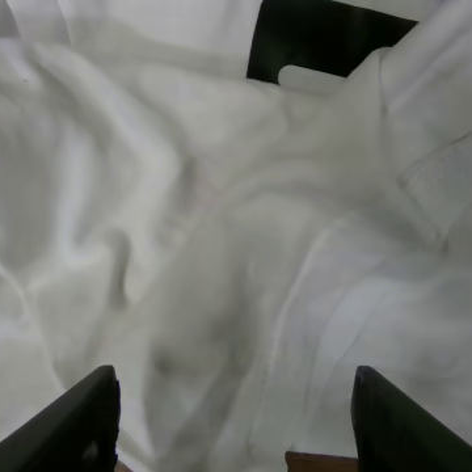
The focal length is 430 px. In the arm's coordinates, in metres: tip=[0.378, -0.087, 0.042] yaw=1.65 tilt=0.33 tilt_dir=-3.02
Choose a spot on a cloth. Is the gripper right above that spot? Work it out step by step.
Cloth: pixel (231, 235)
Where the gripper would land: (238, 329)
Gap right in the image ≈ -0.003 m
Gap up in the image ≈ 0.030 m
Image right, in the arm's axes = (cos(yaw), sin(yaw)) = (cos(1.65), sin(1.65)) = (-0.079, 0.997)
Image up, in the arm's axes = (-sin(yaw), cos(yaw)) = (-0.997, -0.079)
Move = gap right * image right + gap up * image up = -0.003 * (-0.079, 0.997) + 0.030 * (-0.997, -0.079) = (-0.030, -0.005) m
New position = tip + move = (0.378, -0.087) + (-0.030, -0.005) = (0.348, -0.092) m
Distance to move = sqrt((-0.030)^2 + (-0.005)^2) = 0.030 m
Lined up (within 0.02 m)? 0.030 >= 0.02, so no
